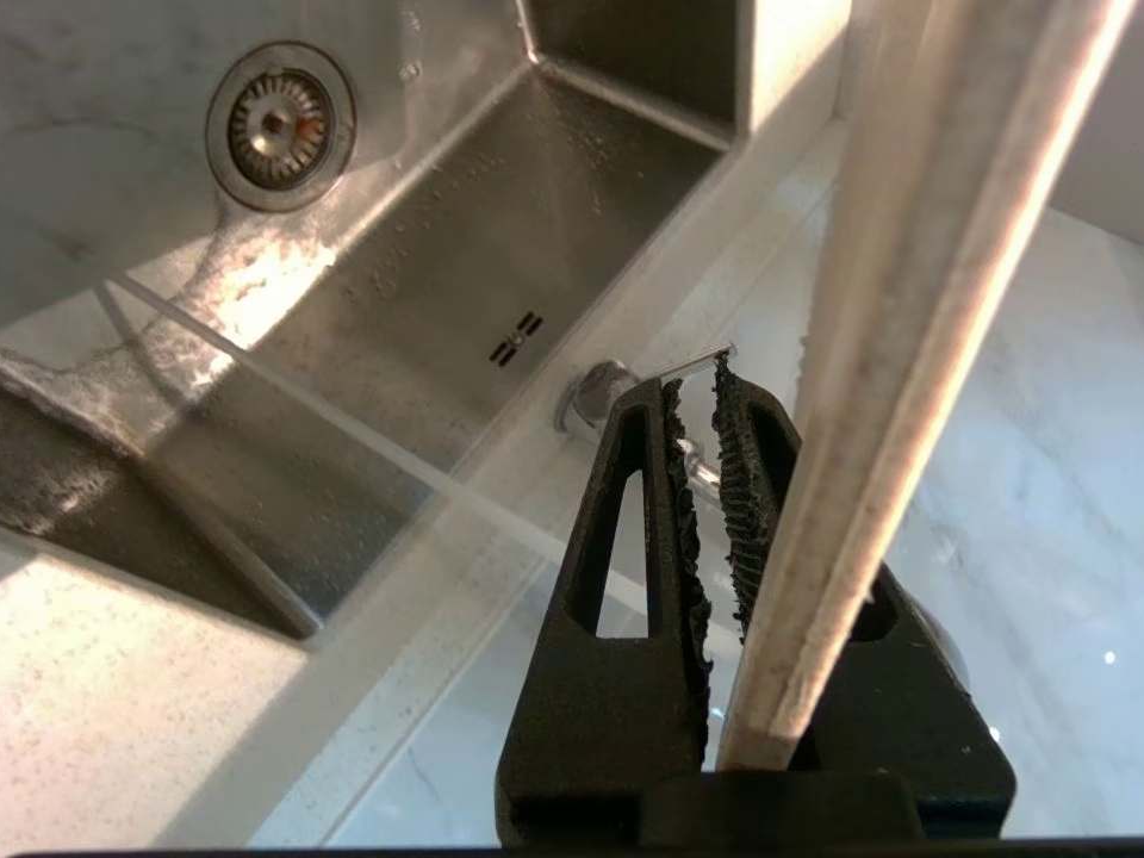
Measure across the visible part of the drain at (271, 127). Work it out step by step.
True size ≈ 10.6 cm
Endpoints: (207, 127), (353, 127)
Size in the image = 353 − 207 = 146 px
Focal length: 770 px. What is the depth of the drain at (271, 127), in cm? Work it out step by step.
Distance = focal length × true size / size in the image = 770 × 10.6 / 146 = 55.9 cm
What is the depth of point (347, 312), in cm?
59.1
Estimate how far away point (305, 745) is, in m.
0.520
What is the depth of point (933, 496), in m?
0.595
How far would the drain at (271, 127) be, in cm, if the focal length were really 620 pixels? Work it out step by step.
Distance = focal length × true size / size in the image = 620 × 10.6 / 146 = 45.0 cm
